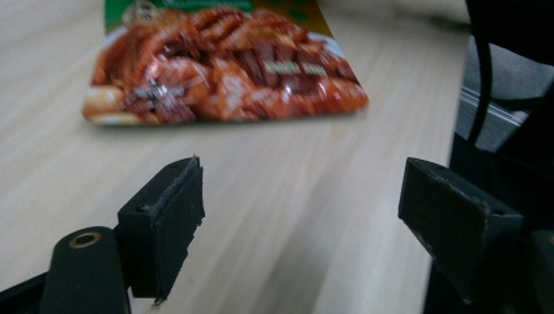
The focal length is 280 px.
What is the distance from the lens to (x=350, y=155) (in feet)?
0.550

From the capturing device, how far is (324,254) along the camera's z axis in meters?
0.135

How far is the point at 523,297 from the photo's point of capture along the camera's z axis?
0.060m

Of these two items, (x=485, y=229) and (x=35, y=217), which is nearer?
(x=485, y=229)

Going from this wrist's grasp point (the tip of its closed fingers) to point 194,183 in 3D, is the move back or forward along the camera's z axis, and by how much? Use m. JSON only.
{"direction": "back", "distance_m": 0.027}

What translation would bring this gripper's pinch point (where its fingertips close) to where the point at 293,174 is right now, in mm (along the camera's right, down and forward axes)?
(-1, 2, 41)

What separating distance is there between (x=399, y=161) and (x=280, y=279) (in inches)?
3.91

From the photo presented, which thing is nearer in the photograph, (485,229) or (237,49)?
(485,229)

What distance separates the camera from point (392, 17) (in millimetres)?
253

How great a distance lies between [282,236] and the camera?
0.448 ft

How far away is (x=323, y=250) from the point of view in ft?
0.447

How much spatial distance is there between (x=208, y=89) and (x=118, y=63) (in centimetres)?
5.5

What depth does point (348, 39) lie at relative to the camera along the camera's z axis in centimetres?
22.5

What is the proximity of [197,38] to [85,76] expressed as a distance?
70mm

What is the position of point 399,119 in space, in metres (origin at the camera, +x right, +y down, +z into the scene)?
(0.081, -0.025, 0.189)

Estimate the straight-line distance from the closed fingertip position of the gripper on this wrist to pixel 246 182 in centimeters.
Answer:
4.3

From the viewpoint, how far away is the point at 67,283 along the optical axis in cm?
5.1

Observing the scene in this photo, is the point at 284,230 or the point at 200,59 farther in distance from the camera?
the point at 200,59

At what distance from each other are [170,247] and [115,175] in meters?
0.086

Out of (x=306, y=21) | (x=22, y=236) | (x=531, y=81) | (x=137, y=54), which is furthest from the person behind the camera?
(x=531, y=81)

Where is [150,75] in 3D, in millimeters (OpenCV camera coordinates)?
(-70, -45, 157)

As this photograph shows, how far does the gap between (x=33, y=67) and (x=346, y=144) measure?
0.189 meters

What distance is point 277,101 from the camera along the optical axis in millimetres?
168

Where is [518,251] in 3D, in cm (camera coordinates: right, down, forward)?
(5.4, 2.1, 6.3)

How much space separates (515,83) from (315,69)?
154.5cm

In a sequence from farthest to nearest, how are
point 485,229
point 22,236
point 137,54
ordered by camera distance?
point 137,54 → point 22,236 → point 485,229

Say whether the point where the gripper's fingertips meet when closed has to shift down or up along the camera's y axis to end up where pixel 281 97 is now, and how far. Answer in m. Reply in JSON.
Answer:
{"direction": "up", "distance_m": 0.043}
